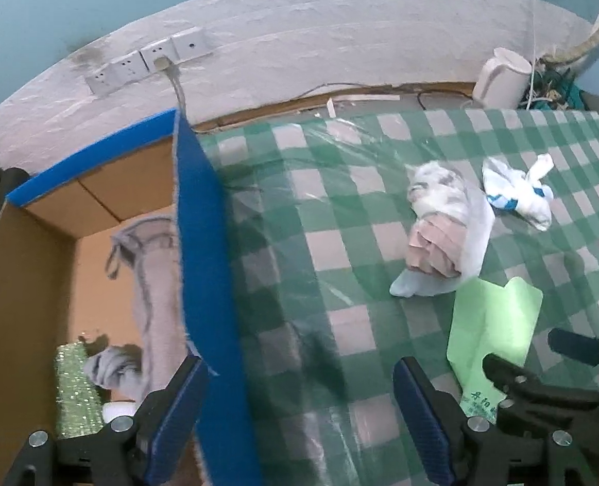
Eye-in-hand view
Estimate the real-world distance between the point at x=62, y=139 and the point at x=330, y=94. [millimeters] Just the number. 839
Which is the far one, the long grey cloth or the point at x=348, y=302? point at x=348, y=302
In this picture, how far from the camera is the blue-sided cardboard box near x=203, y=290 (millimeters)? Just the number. 176
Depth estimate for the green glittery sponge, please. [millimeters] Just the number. 209
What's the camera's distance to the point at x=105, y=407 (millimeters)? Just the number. 207
